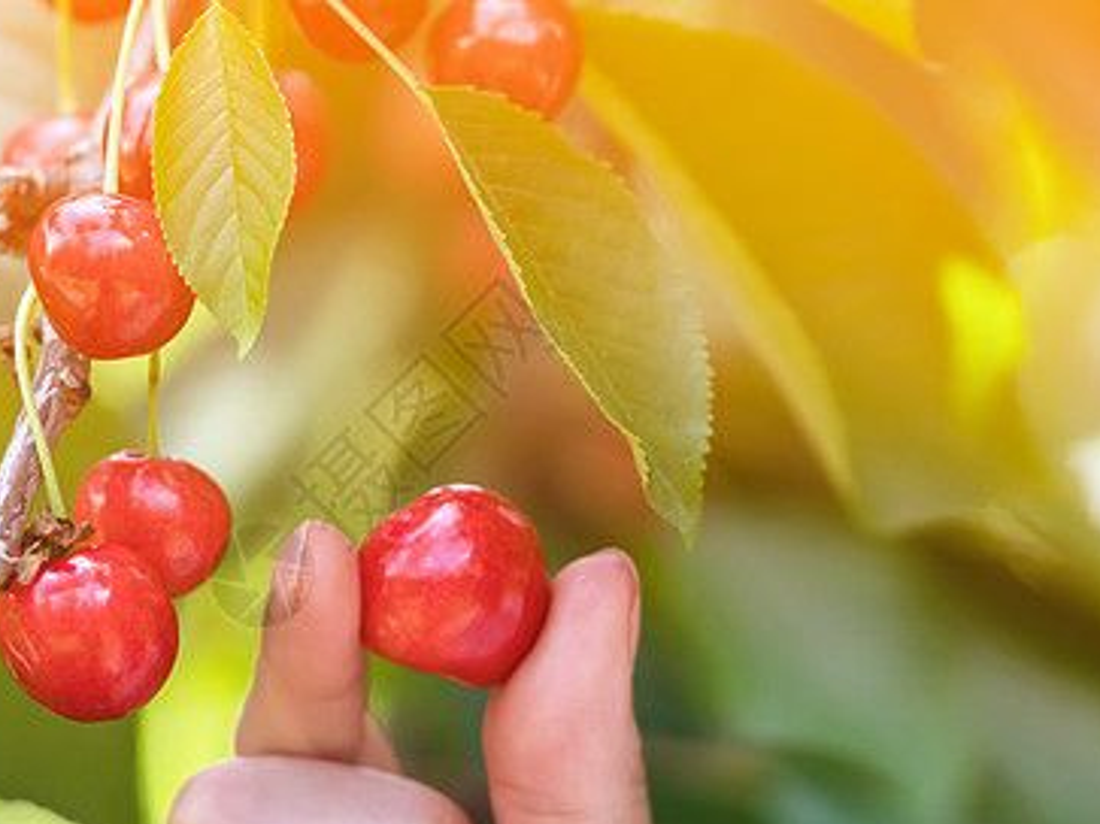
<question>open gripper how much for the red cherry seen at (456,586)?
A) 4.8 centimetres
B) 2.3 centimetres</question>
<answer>B) 2.3 centimetres</answer>
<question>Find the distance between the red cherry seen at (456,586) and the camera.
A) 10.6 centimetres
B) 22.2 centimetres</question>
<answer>B) 22.2 centimetres</answer>
